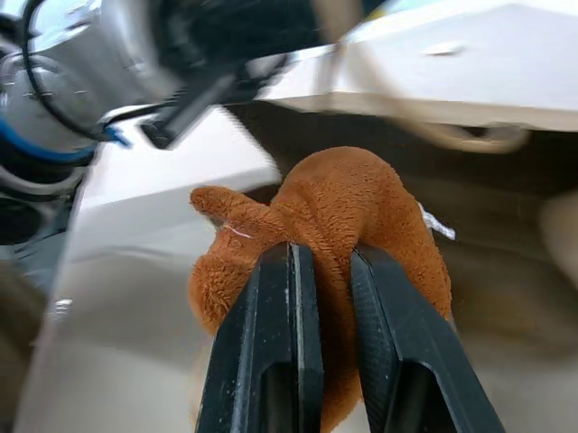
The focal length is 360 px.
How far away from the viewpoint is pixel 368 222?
10.1 cm

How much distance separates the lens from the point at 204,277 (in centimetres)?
9.8

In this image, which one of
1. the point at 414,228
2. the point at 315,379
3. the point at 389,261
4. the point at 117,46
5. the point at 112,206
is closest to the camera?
the point at 315,379

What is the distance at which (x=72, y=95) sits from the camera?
0.618 feet

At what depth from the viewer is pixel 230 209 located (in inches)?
4.15

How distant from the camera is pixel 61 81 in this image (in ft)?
0.600

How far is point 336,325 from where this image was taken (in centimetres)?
8.5

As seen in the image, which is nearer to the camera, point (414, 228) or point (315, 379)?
point (315, 379)

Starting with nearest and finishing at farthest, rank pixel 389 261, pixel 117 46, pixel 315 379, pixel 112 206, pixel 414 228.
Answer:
pixel 315 379 < pixel 389 261 < pixel 414 228 < pixel 117 46 < pixel 112 206

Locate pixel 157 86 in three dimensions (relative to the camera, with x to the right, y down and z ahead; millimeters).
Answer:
(-59, -62, 166)

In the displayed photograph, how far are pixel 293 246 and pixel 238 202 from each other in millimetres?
27

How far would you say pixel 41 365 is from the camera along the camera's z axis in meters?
0.255

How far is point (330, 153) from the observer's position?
0.131 metres

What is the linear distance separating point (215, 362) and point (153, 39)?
0.143m

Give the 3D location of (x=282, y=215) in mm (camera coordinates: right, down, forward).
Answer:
(0, -1, 98)

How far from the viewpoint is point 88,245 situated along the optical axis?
0.348m

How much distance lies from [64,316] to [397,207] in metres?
0.288

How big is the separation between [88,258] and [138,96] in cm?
21.1

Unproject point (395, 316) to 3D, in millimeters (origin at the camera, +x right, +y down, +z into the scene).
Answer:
(20, 18, 64)

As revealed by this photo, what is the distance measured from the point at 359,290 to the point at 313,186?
0.036 metres

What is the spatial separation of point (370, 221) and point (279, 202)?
27 mm

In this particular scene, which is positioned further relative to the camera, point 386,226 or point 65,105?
point 65,105
